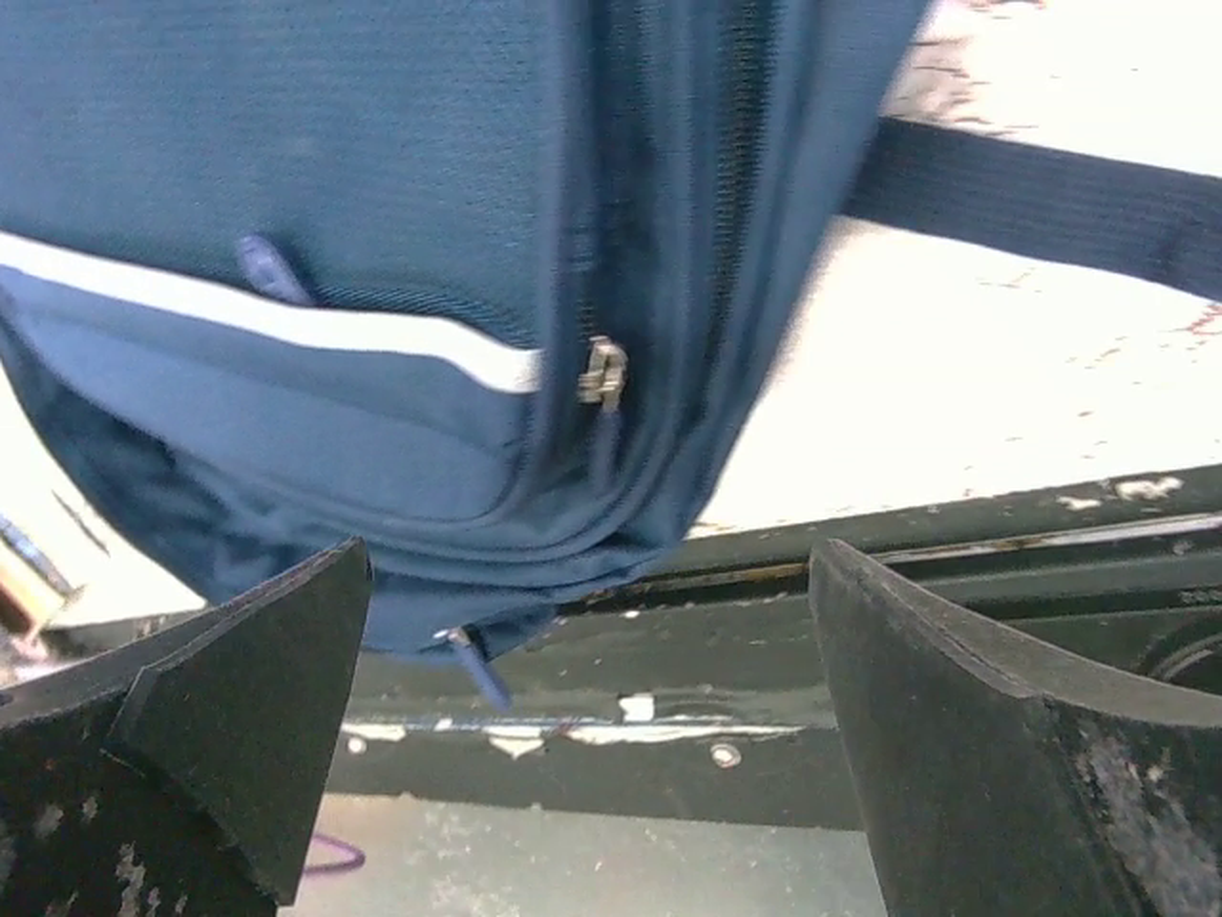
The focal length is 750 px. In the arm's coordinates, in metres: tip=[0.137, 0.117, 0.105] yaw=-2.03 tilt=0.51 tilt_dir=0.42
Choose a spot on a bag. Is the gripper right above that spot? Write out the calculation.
Bag: pixel (434, 281)
Spot straight below the gripper: (661, 461)
Error right in the picture ≈ -0.047 m
Error up in the picture ≈ 0.045 m
Picture right, in the arm's axes = (cos(yaw), sin(yaw)) = (cos(-2.03), sin(-2.03)) = (-0.443, -0.896)
Picture up, in the arm's axes = (-sin(yaw), cos(yaw)) = (0.896, -0.443)
Move = error right × picture right + error up × picture up = -0.047 × (-0.443, -0.896) + 0.045 × (0.896, -0.443) = (0.061, 0.022) m
Target = tip + move = (0.137, 0.117) + (0.061, 0.022) = (0.198, 0.139) m
Distance to move = √(0.061² + 0.022²) = 0.065 m
Lined up (within 0.02 m)? 0.065 ≥ 0.02, so no
